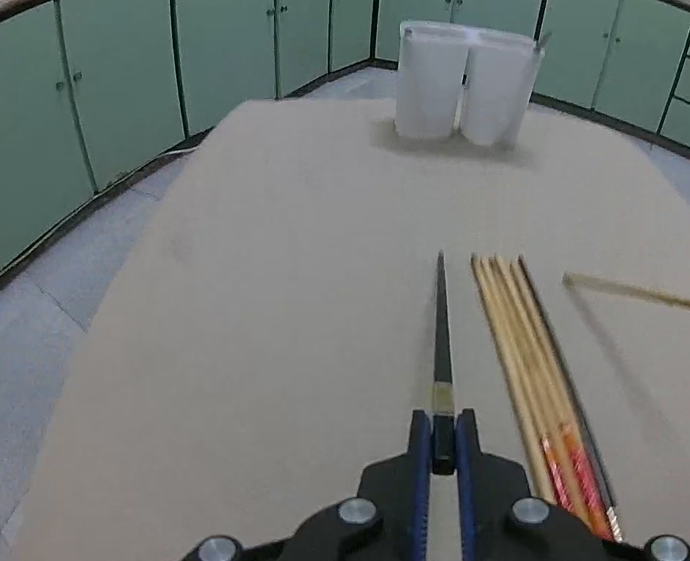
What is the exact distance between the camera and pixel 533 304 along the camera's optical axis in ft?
0.936

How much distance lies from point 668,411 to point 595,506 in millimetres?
93

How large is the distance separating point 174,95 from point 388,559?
1716 mm

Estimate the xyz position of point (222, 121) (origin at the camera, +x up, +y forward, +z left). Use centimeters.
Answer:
(20.3, 54.5, 16.5)

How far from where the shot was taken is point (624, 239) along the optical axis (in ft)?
1.142

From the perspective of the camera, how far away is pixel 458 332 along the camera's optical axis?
0.274 meters

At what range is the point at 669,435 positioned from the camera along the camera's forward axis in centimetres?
20.3

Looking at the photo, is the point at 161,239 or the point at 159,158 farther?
the point at 159,158

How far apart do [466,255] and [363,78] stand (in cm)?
225.6

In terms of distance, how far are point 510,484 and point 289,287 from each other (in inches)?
9.51

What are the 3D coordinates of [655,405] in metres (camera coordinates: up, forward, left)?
(-0.076, 0.220, -0.188)

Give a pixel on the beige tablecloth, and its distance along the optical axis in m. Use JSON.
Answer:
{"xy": [292, 290], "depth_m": 0.307}

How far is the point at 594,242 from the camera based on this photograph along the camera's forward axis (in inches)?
13.55

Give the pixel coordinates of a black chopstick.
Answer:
(440,333)

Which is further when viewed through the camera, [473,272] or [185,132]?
[185,132]

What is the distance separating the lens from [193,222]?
0.376m

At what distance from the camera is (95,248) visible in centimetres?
122.4

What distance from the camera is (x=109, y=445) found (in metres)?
0.221

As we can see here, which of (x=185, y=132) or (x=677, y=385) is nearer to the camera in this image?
(x=677, y=385)
